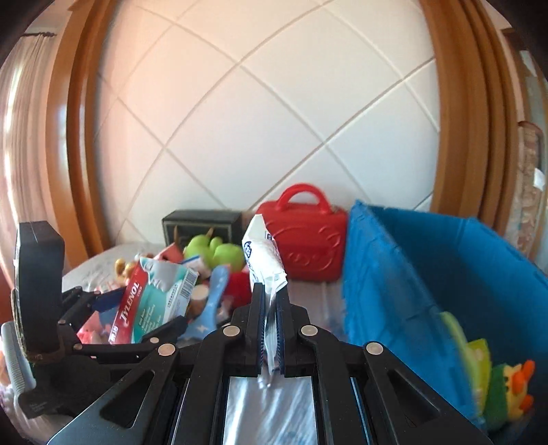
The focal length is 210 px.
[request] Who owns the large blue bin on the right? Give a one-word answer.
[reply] Unknown
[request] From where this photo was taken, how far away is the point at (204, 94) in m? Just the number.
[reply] 0.604
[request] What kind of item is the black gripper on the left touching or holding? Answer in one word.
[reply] Packet
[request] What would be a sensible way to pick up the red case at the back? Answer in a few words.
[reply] Lift it by its top handle
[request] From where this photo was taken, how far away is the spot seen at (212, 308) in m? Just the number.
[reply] 0.430
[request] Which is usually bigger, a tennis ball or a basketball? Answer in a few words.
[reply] A basketball is bigger
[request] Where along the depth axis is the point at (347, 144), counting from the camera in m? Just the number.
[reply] 0.629
